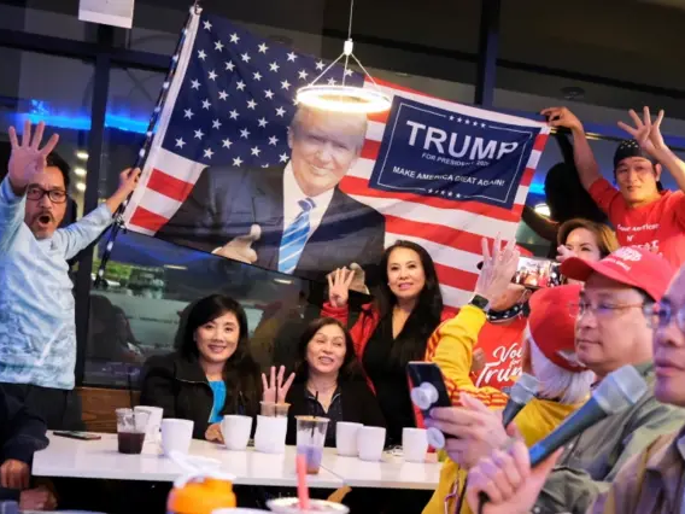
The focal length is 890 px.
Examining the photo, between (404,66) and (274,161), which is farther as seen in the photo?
(404,66)

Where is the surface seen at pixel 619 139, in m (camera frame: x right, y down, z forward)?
(1.76, -0.75, 5.63)

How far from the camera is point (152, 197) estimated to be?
440 centimetres

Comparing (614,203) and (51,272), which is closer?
(51,272)

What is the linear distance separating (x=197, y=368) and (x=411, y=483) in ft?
4.54

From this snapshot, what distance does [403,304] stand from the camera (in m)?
4.79

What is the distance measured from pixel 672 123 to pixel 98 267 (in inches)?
150

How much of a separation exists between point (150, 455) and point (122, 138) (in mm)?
2220

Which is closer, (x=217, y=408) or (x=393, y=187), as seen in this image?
(x=217, y=408)

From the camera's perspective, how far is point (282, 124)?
4.64 m

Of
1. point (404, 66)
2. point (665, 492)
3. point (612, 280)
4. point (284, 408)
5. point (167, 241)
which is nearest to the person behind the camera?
point (665, 492)

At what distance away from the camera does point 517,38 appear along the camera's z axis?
5715 mm

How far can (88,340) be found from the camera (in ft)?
15.6

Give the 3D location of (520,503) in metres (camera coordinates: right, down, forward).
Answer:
(0.28, 0.39, 1.41)

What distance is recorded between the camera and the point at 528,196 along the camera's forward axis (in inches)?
214

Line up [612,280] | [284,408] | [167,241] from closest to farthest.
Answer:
1. [612,280]
2. [284,408]
3. [167,241]

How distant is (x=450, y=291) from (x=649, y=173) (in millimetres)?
1260

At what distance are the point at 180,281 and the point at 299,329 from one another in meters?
0.73

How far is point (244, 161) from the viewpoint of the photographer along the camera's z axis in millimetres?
4564

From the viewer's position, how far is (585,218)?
5.35 metres

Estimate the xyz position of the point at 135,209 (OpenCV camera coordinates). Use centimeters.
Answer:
(-102, -23, 436)

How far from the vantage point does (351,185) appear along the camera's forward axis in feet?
15.8

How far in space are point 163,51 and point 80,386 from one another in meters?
1.91
